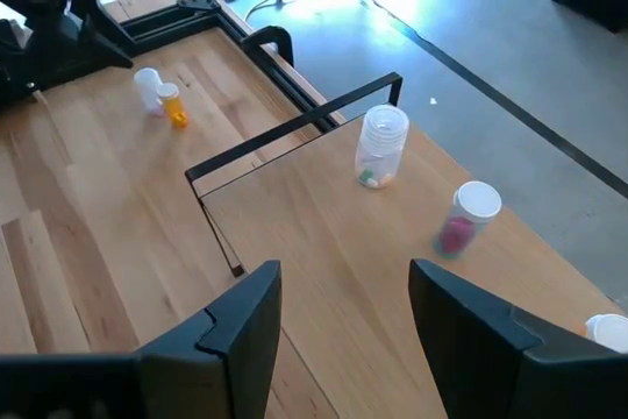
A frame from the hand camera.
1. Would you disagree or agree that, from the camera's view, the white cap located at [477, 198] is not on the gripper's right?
Disagree
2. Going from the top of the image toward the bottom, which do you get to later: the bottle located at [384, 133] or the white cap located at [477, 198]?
The white cap
